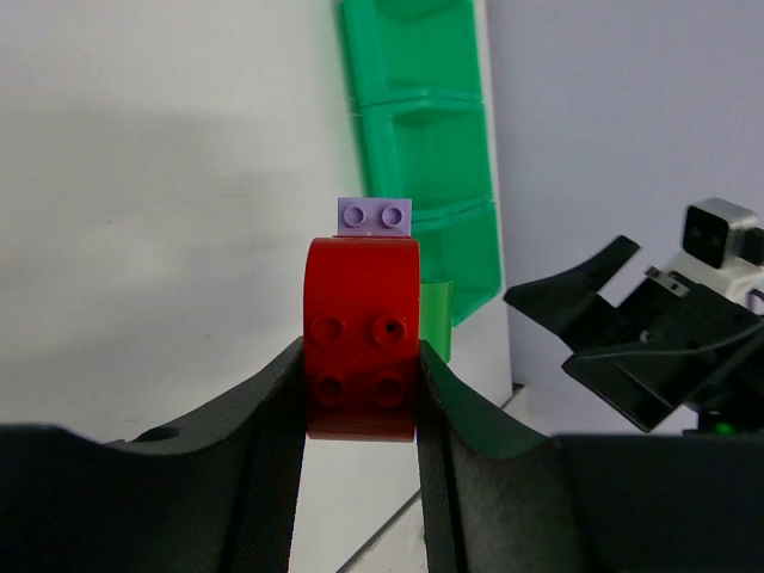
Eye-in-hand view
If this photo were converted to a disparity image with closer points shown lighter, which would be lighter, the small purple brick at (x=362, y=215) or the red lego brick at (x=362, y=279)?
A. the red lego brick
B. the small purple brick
A. the red lego brick
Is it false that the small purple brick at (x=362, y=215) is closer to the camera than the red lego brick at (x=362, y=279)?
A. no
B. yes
B. yes
